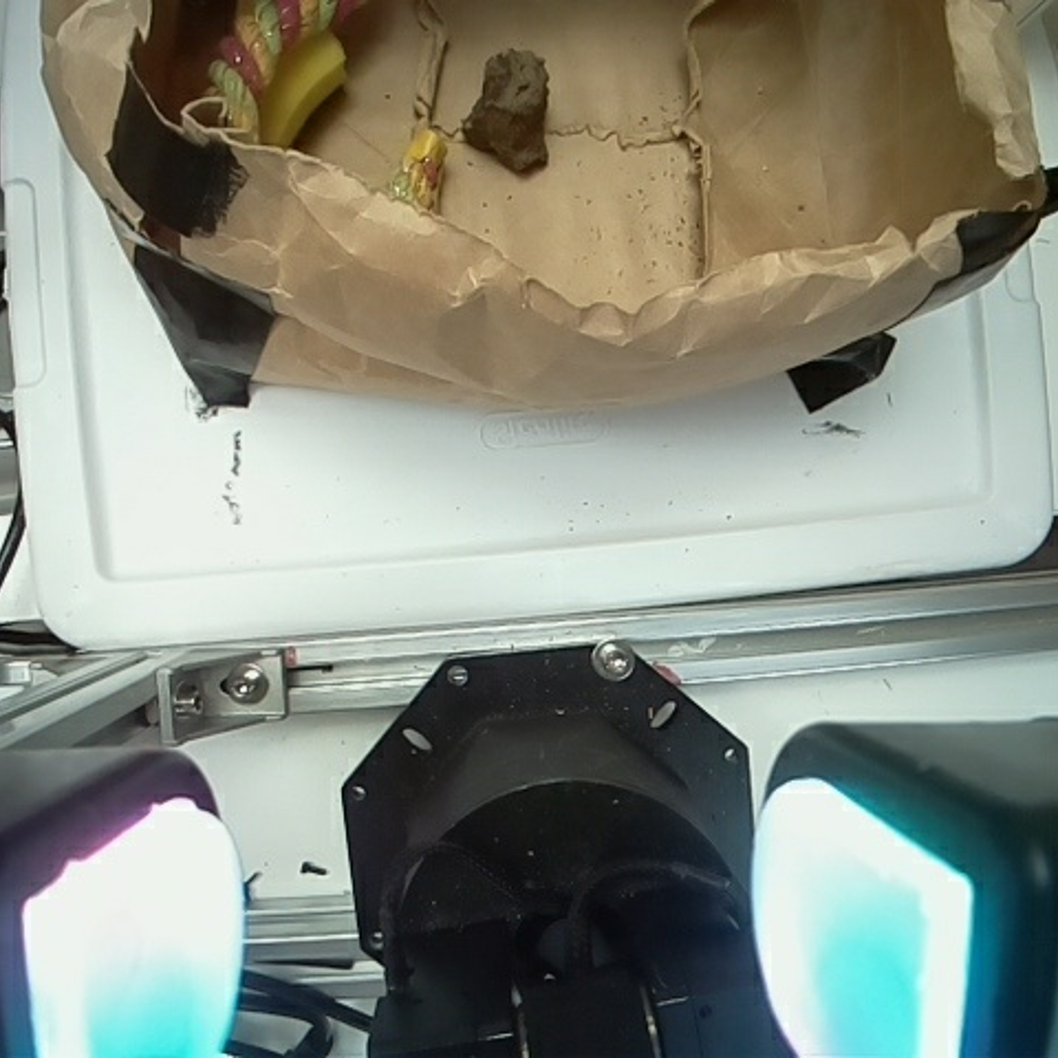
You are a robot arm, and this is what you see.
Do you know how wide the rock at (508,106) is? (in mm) Roughly 28 millimeters.
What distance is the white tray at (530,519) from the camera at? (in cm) Roughly 27.4 centimeters.
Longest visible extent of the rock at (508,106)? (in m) Roughly 0.039 meters.
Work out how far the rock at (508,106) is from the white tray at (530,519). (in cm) Roughly 14.8 centimeters.
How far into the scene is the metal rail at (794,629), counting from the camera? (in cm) Roughly 26.9 centimeters.
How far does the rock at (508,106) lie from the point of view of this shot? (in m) Roughly 0.252 meters.
